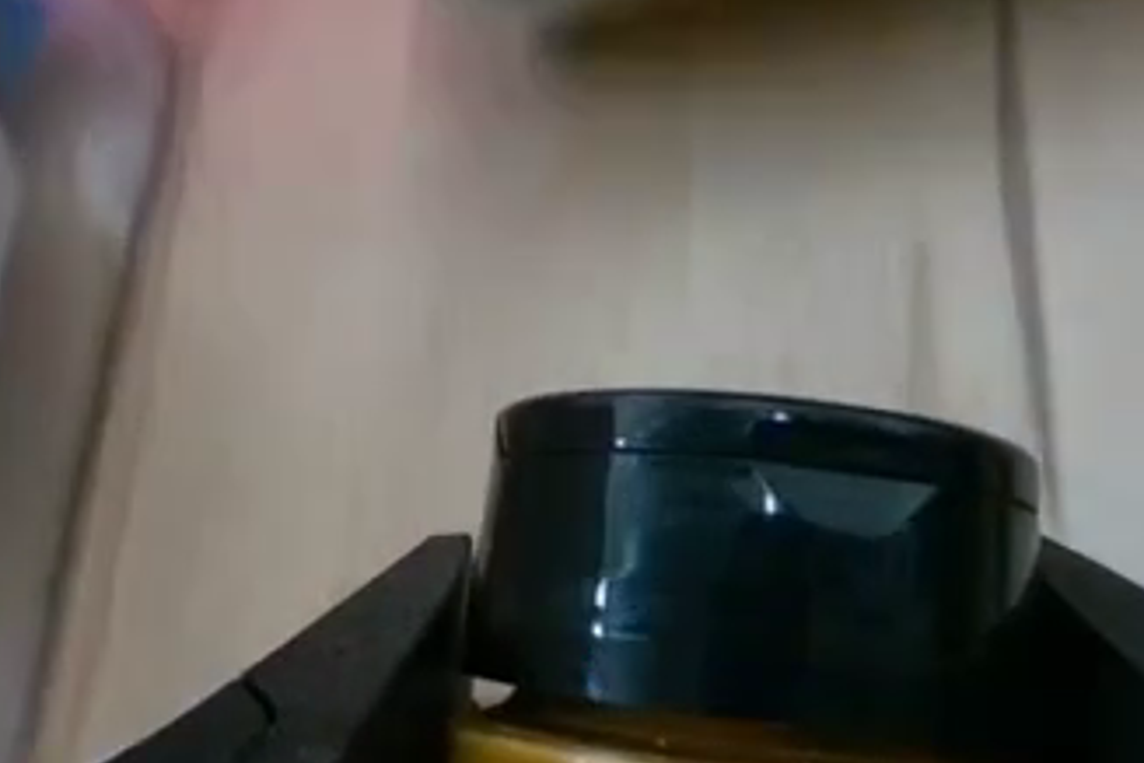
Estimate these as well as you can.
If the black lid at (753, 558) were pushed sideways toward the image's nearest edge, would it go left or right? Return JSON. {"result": "right"}
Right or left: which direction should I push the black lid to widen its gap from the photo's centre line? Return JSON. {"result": "right"}
